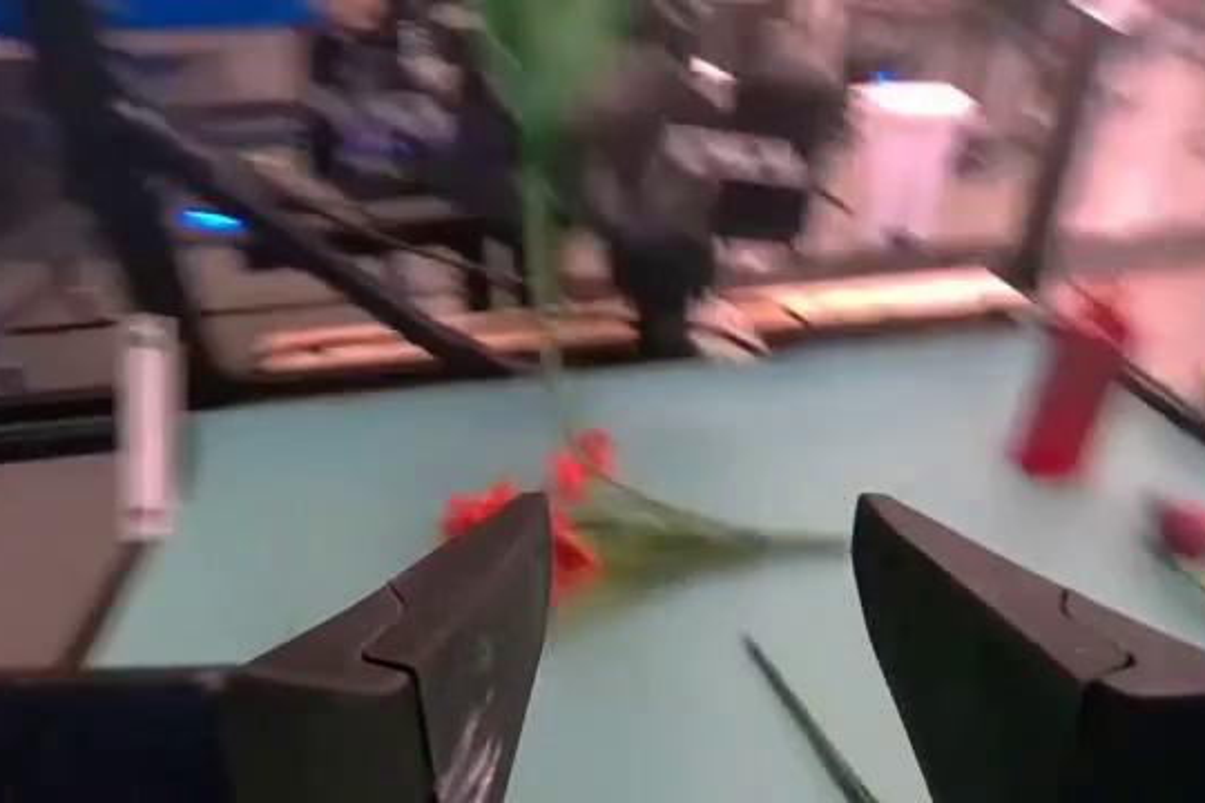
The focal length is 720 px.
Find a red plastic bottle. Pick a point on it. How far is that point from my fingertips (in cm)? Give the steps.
Where the fingertips would meet: at (711, 528), depth ~ 10.9 cm
Red plastic bottle: at (1087, 333), depth ~ 45.9 cm
Ahead = object depth - fingertip depth = 45.9 - 10.9 = 35.0 cm
Right of the fingertips ~ 27.5 cm
Down from the fingertips ~ -6.4 cm
Straight-line distance = sqrt(ahead**2 + right**2 + down**2) = sqrt(35.0**2 + 27.5**2 + (-6.4)**2) = 45.0 cm
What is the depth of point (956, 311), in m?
0.694
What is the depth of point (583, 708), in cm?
35.8
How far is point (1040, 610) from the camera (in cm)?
7.0
